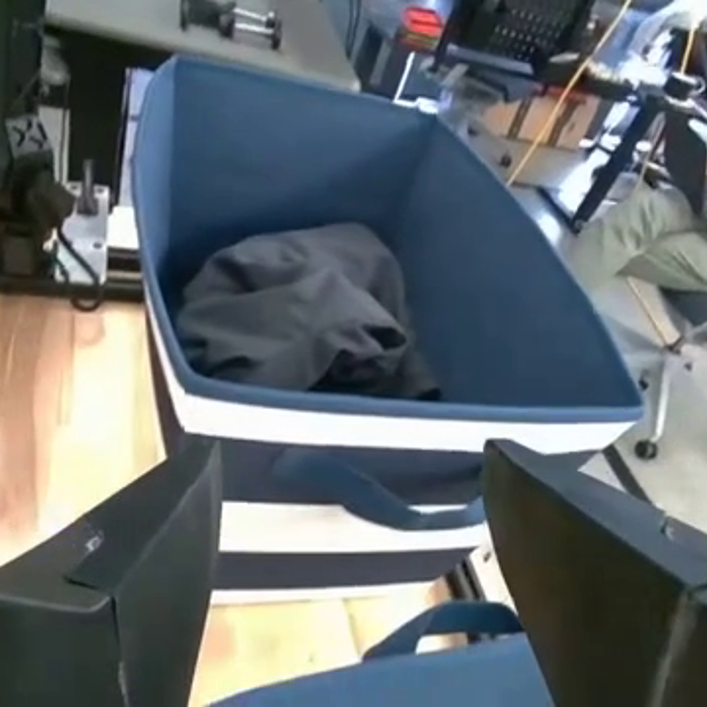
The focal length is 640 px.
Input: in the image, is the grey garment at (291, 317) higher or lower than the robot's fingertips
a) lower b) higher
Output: b
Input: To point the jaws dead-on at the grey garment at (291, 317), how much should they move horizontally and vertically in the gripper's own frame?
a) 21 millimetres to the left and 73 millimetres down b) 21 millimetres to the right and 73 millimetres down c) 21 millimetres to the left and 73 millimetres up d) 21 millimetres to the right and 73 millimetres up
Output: a
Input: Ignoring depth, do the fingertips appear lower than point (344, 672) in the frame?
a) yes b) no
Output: b
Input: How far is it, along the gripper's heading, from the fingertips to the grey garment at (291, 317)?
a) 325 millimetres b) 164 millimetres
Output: a
